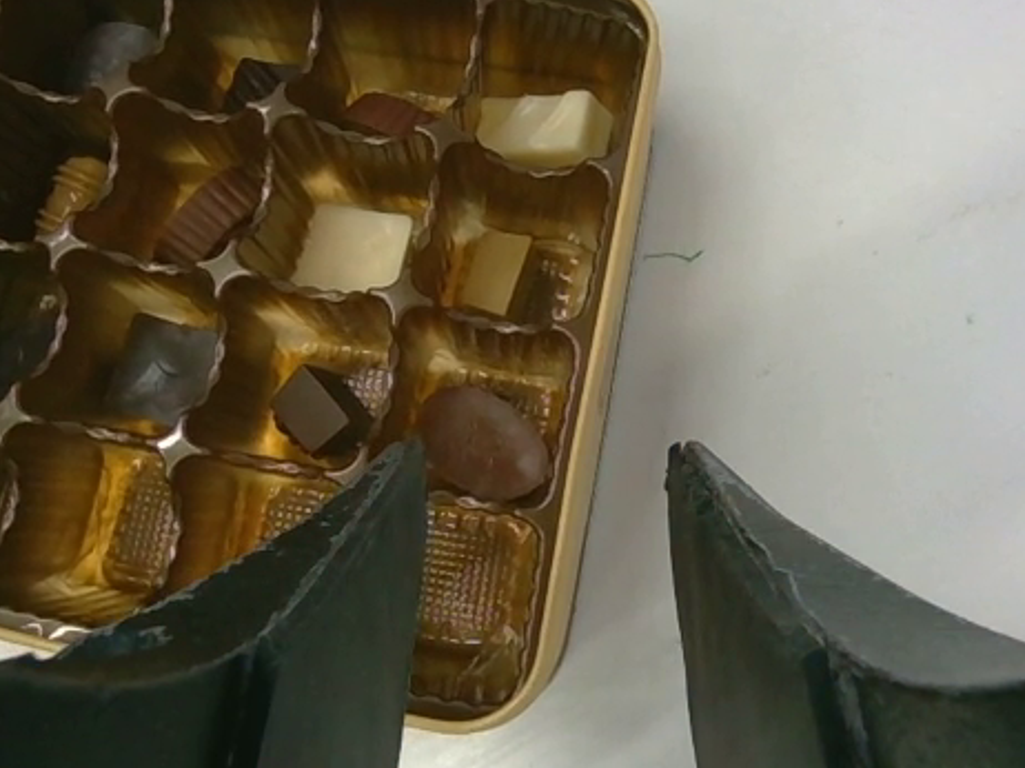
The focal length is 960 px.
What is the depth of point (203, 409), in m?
0.219
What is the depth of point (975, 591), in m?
0.248
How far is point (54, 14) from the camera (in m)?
0.261
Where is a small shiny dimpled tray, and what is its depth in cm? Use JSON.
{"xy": [262, 225], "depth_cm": 23.5}
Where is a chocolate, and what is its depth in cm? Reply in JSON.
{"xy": [320, 413], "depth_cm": 23.7}
